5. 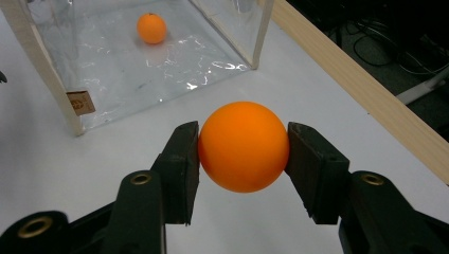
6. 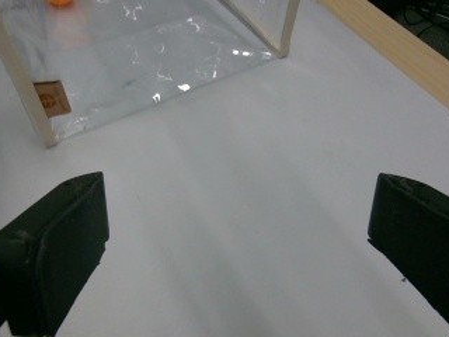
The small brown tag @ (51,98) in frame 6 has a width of 0.7 inches.
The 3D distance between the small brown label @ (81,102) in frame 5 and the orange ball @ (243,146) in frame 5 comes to 8.1 inches.
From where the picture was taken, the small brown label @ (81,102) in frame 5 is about 8.8 inches away.
